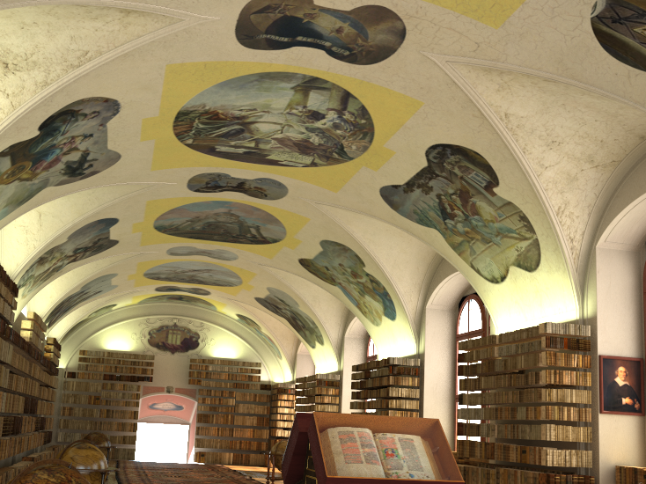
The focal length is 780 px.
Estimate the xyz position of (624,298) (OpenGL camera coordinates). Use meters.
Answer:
(5.32, -1.01, -13.92)

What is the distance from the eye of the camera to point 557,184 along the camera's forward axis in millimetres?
13536

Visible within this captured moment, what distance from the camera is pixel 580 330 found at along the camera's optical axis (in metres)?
13.6

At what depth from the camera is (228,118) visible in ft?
48.3

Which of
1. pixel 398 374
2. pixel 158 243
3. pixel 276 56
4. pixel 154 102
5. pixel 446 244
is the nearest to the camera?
pixel 276 56

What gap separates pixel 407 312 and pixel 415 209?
517cm

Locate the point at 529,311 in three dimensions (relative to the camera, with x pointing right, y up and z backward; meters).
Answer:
(4.13, -1.41, -15.70)

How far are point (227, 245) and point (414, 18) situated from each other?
15019mm

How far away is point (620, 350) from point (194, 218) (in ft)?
40.4

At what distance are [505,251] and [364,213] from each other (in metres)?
4.06

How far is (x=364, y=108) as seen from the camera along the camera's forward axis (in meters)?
13.8

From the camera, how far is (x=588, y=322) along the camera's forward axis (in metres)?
13.9

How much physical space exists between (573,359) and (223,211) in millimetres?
10833

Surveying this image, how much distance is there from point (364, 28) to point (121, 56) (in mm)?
3529

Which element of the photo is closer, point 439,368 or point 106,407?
point 439,368

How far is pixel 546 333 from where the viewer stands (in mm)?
13482

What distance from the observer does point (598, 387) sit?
44.0 feet

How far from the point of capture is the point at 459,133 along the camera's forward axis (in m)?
13.5

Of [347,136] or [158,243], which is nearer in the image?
[347,136]

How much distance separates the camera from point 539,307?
50.3 feet

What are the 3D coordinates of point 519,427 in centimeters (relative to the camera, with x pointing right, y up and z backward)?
(355, -335, -1403)

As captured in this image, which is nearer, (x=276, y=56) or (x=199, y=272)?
(x=276, y=56)

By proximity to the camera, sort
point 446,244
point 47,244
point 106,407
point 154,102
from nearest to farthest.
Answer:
point 154,102
point 446,244
point 47,244
point 106,407
